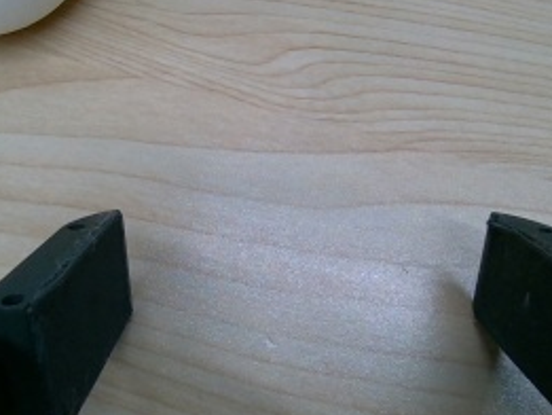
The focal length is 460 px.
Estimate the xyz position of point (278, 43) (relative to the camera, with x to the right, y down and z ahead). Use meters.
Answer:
(0.001, -0.050, 0.144)

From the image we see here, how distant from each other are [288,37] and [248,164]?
4.9cm

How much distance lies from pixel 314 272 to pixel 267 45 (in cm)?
7.5

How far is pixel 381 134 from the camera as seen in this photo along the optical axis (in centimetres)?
12.7

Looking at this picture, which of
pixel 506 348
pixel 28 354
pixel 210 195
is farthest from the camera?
pixel 210 195

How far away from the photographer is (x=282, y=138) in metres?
0.13

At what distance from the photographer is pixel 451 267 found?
109mm

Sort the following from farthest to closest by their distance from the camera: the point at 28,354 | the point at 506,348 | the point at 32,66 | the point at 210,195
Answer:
the point at 32,66 → the point at 210,195 → the point at 506,348 → the point at 28,354

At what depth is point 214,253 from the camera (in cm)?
10.9

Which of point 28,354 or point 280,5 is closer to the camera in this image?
point 28,354

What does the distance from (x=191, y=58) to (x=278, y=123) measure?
0.117 feet

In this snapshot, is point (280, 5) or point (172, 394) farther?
point (280, 5)

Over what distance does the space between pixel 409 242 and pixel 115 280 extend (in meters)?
0.07

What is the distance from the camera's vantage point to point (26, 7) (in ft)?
0.41

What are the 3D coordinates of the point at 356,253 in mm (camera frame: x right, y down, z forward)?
(19, 11, 110)

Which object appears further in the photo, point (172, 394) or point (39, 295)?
point (172, 394)

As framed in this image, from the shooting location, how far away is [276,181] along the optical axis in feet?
0.39

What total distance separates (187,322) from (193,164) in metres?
0.04

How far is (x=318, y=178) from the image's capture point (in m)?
0.12

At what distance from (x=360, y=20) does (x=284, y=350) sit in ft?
0.35

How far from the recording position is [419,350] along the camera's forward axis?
9.9 cm

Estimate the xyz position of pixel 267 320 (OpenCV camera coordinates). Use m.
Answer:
(-0.002, 0.025, 0.101)

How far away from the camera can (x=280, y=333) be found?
10.0 centimetres
